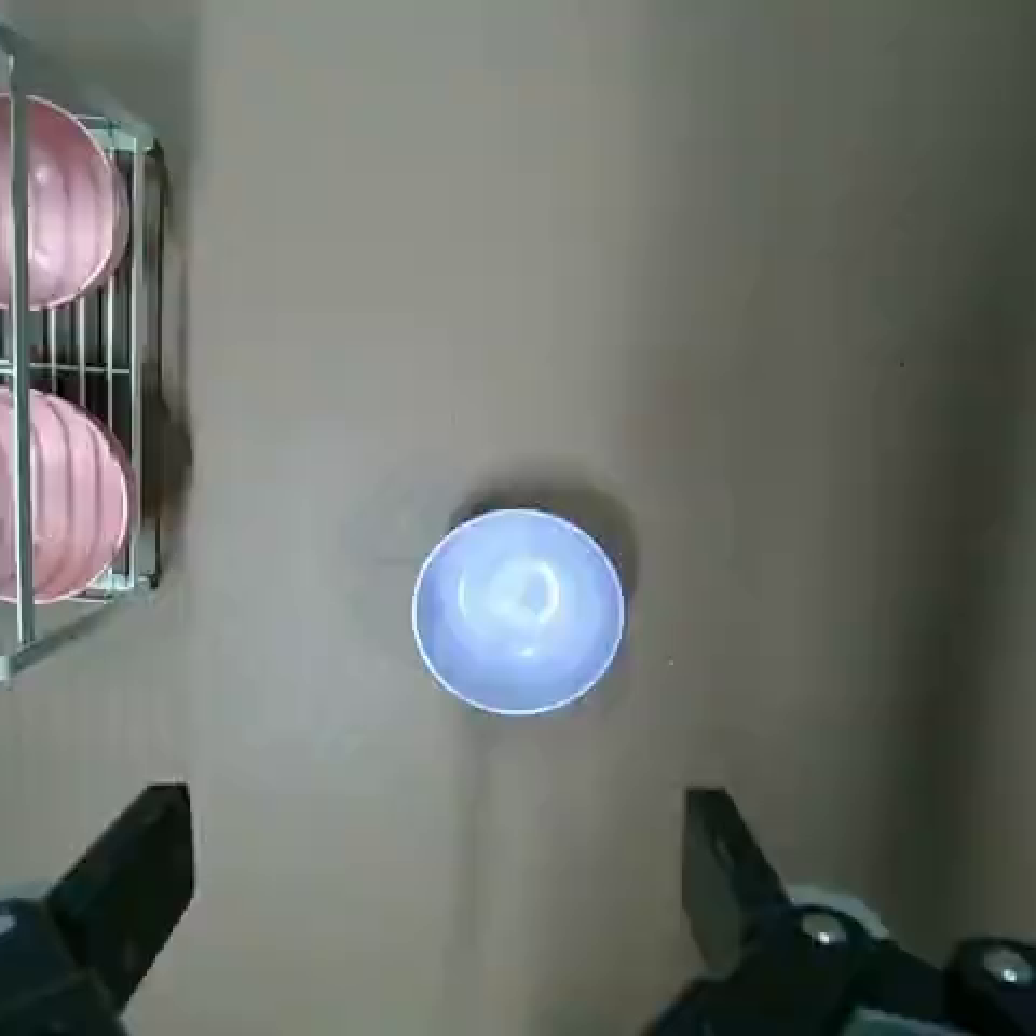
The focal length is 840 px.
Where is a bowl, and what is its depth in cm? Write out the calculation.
Location: (519, 609)
Endpoints: (413, 611), (624, 611)
Size in pixels = 624 - 413 = 211 px
Actual size: about 13.7 cm
Distance from the camera = focal length * actual size / size in pixels = 840 * 13.7 / 211 = 54.5 cm
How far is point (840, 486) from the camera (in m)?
0.572
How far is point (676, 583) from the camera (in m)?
0.587
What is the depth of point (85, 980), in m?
0.081
